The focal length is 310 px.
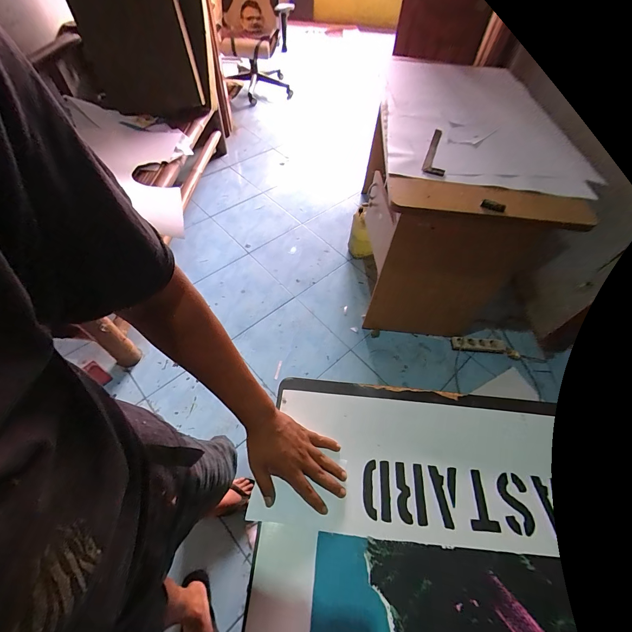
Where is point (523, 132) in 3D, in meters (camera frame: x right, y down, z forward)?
(0.702, -0.620, 1.032)

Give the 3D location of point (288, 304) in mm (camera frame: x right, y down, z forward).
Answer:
(-137, -58, 1530)

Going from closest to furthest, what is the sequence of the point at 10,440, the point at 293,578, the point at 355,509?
the point at 10,440 < the point at 293,578 < the point at 355,509

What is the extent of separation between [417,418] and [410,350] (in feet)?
3.04

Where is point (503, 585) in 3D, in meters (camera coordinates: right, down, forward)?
(0.245, 0.351, 0.398)

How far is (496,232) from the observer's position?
2.935 feet

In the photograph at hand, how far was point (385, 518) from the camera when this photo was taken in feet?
1.43

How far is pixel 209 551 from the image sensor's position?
0.97 m

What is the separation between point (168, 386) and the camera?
50.29 inches

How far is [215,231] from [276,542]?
1722mm

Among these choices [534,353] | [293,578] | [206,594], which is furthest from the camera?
[534,353]

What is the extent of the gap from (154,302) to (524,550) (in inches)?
22.58

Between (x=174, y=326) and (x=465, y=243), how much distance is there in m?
0.93

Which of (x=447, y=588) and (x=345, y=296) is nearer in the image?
(x=447, y=588)

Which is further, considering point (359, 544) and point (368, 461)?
point (368, 461)

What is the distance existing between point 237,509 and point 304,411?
744 mm

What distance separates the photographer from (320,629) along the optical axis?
0.37 metres

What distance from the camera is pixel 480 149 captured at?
103.5 centimetres

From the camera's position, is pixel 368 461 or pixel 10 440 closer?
pixel 10 440

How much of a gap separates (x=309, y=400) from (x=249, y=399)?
5.31 inches

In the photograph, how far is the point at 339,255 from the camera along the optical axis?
1731mm

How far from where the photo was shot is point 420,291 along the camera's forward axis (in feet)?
4.05

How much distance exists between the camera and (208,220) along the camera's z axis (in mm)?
1868
